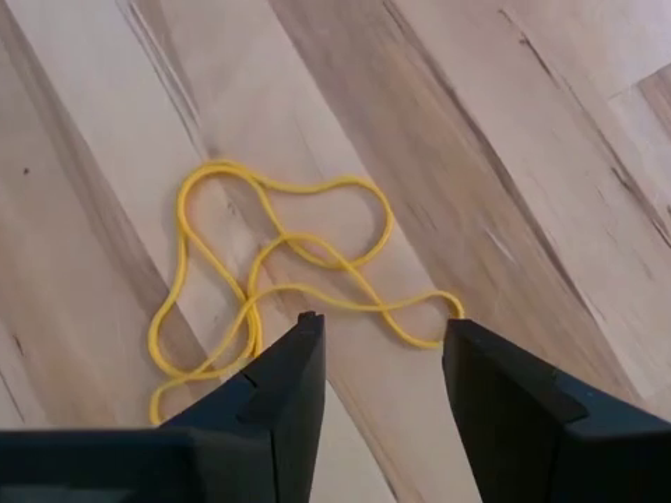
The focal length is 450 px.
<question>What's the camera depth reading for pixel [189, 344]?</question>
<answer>about 171 mm</answer>
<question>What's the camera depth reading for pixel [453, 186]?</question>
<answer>about 165 mm</answer>
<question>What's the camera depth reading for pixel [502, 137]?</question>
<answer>about 164 mm</answer>
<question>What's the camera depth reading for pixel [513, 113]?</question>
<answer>about 164 mm</answer>
